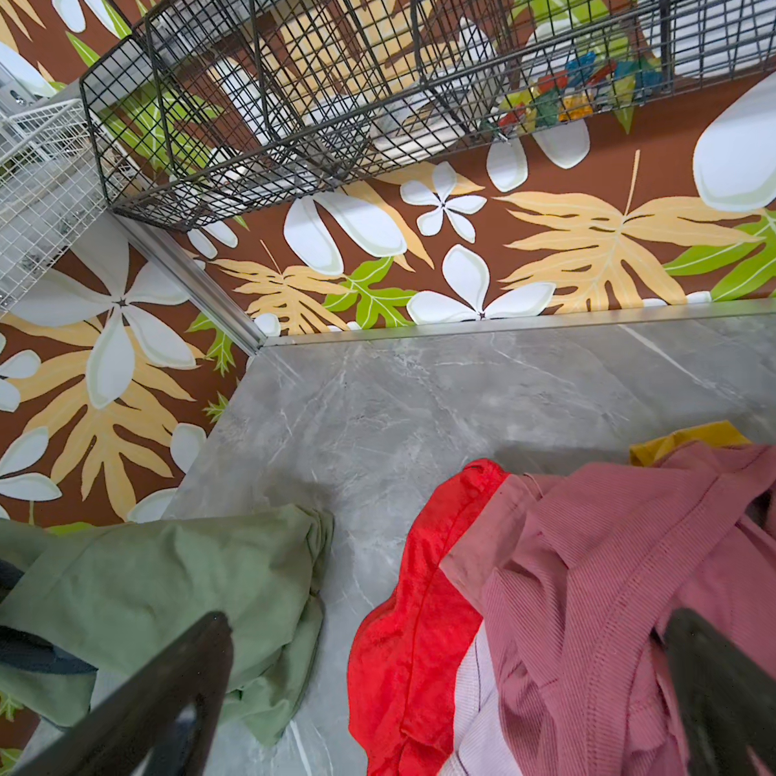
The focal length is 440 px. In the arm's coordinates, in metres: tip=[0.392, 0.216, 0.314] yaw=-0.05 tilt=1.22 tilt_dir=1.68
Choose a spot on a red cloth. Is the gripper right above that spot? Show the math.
Red cloth: pixel (413, 639)
Where the gripper would land: (579, 721)
Offset right in the picture ≈ -0.125 m
Offset up in the picture ≈ 0.059 m
Picture right, in the arm's axes = (cos(yaw), sin(yaw)) = (cos(-0.05), sin(-0.05)) = (0.999, -0.050)
Picture up, in the arm's axes = (-sin(yaw), cos(yaw)) = (0.050, 0.999)
Move = offset right · picture right + offset up · picture up = -0.125 · (0.999, -0.050) + 0.059 · (0.050, 0.999) = (-0.122, 0.065) m
New position = tip + move = (0.392, 0.216) + (-0.122, 0.065) = (0.270, 0.281) m
Length of the move = √((-0.122)² + 0.065²) = 0.138 m
Lined up (within 0.02 m)? 0.138 ≥ 0.02, so no
